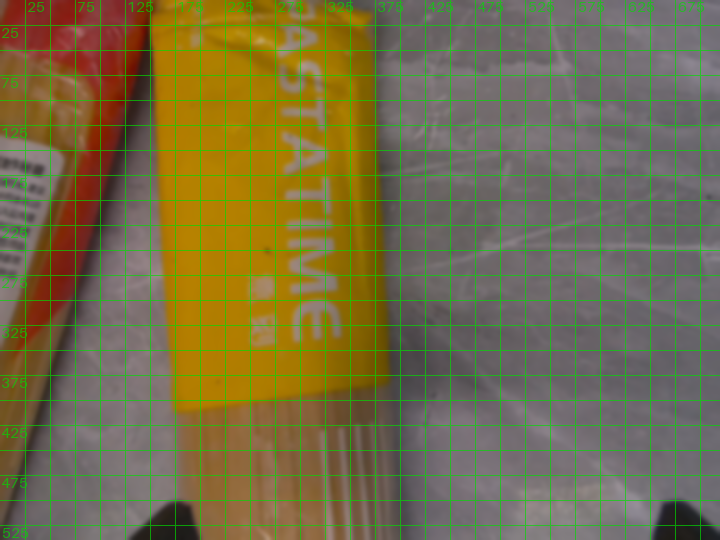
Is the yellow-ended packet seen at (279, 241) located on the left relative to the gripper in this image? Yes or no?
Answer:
yes
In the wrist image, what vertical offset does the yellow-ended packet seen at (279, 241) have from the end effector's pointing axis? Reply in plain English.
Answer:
Nudge it 0.016 meters up.
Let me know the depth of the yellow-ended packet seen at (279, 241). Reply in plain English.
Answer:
About 0.161 meters from the camera.
